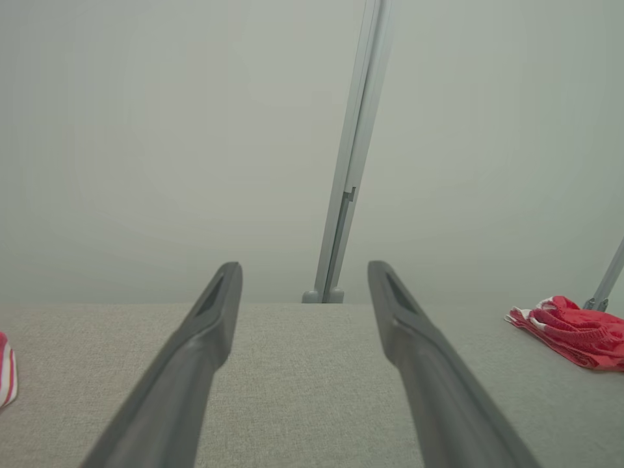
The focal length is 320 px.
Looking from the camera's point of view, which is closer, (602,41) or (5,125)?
(5,125)

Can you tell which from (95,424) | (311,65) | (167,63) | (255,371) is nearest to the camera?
(95,424)

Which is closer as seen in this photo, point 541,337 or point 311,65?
point 541,337

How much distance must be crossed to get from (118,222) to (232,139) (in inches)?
10.73

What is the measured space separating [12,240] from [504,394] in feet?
2.65

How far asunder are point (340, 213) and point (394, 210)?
0.449ft

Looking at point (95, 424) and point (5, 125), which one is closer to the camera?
point (95, 424)

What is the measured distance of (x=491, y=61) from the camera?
70.9 cm

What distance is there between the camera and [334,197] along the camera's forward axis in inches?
28.85

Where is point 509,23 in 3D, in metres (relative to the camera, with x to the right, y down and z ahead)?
(0.438, -0.466, 0.686)

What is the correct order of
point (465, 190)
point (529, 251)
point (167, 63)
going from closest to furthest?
point (167, 63), point (465, 190), point (529, 251)

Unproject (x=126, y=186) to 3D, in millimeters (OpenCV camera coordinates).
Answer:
(-348, -89, 599)

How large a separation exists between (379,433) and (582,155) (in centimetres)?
99.2

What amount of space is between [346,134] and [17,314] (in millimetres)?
611

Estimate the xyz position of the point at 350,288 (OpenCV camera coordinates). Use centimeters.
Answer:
(9.9, 14.3, 84.2)

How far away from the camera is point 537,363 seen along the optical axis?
0.42m

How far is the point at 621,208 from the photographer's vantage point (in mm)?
980

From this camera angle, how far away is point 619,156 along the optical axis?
0.90 metres

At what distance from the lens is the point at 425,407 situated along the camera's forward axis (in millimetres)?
65

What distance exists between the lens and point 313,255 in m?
0.77

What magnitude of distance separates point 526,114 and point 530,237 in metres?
0.35

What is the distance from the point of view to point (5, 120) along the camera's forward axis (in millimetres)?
506

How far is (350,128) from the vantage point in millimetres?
684
